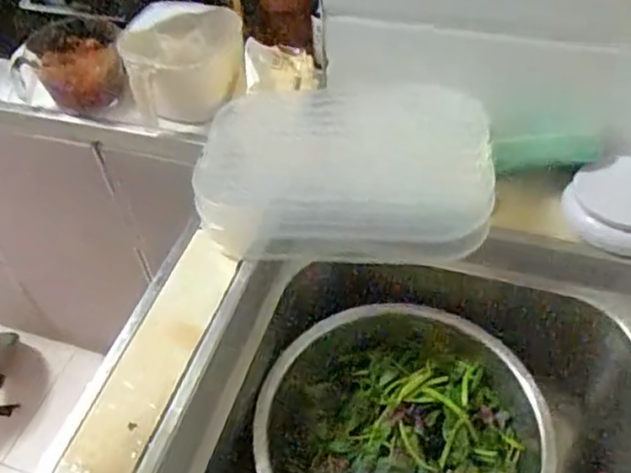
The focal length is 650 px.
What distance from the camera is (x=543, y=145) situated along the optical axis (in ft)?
2.24

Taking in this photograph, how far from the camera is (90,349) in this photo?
5.044 feet

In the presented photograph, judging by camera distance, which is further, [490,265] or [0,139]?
[0,139]

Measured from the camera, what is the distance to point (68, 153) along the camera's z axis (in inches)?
53.64

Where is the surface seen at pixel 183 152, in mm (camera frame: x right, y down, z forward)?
(-168, -106, 814)

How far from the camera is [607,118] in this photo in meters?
0.65

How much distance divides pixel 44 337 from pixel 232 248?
41.75 inches

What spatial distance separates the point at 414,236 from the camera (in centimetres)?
60.0

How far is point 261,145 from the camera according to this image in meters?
0.69

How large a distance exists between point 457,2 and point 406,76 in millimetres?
150

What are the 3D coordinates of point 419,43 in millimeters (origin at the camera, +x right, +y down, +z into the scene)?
(110, -205, 681)

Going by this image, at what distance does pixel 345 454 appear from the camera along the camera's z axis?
66.4cm

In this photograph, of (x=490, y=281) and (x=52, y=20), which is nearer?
(x=490, y=281)

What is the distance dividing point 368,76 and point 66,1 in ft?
1.83

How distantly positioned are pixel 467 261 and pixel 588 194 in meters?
0.14

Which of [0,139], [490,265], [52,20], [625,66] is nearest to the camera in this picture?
[625,66]

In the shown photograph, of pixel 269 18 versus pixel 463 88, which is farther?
pixel 269 18

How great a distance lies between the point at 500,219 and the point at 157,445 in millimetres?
401

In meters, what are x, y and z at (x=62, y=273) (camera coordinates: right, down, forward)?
(-0.586, 0.087, 1.496)

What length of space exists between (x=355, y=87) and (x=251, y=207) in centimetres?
22.1

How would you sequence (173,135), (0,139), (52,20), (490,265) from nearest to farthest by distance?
(490,265)
(173,135)
(52,20)
(0,139)

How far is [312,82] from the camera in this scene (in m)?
0.75

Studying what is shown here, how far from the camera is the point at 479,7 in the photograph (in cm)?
78.3
